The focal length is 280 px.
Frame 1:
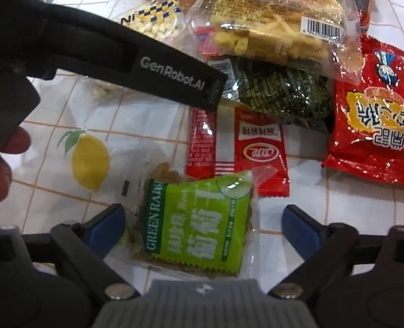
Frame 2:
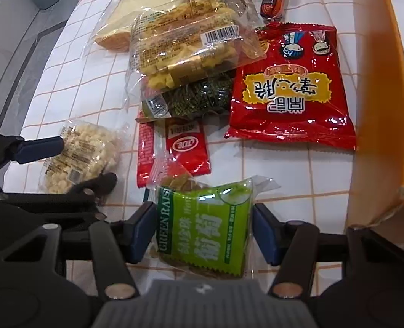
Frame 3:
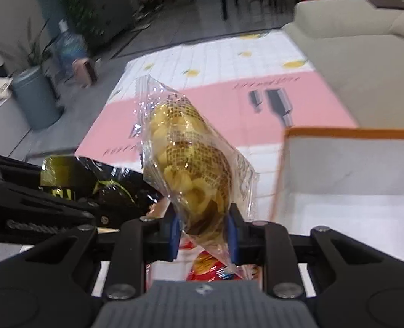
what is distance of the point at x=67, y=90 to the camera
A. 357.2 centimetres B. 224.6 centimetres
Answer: B. 224.6 centimetres
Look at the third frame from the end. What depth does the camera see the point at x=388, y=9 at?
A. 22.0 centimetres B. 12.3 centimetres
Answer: A. 22.0 centimetres
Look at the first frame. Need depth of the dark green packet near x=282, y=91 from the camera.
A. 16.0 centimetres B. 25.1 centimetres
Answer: A. 16.0 centimetres
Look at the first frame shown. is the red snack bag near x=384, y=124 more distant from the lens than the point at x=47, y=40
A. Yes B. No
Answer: A. Yes
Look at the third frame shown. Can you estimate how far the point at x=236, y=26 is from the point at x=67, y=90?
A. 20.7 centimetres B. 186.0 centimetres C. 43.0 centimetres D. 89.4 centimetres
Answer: B. 186.0 centimetres
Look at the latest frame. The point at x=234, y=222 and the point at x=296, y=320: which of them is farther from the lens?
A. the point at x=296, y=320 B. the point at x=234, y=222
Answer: B. the point at x=234, y=222
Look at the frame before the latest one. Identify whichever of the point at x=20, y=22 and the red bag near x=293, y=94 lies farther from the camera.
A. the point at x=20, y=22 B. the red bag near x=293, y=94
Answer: A. the point at x=20, y=22
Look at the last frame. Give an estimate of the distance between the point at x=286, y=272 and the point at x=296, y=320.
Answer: 1.9 centimetres
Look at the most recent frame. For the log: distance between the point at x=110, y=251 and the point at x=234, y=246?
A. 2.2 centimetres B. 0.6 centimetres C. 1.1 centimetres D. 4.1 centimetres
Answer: D. 4.1 centimetres
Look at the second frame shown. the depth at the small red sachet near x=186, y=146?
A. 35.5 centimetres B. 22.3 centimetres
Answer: B. 22.3 centimetres
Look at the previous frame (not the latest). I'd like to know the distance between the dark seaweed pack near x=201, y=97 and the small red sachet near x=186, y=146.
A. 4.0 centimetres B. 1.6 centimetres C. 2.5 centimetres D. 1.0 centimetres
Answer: A. 4.0 centimetres
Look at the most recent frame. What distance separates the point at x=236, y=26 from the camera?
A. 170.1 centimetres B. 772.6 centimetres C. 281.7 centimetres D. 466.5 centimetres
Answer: C. 281.7 centimetres
